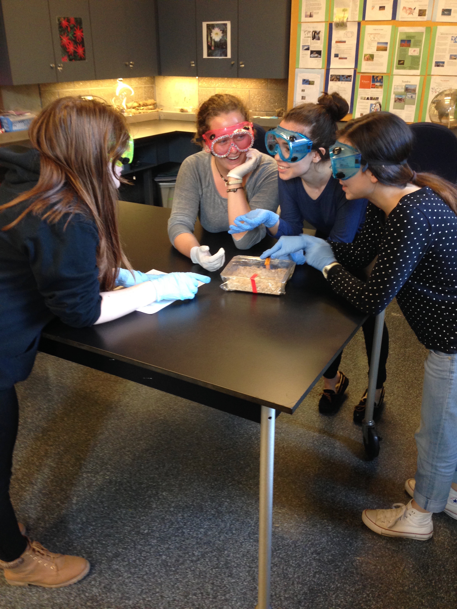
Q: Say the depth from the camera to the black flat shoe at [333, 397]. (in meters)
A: ~3.00 meters
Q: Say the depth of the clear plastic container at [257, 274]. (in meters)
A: ~2.36 meters
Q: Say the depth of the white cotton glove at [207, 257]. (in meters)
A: ~2.43 meters
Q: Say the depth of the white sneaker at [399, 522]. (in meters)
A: ~2.39 meters
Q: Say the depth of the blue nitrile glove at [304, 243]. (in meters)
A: ~2.51 meters
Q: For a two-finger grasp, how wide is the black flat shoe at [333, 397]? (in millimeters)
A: ~88 millimeters
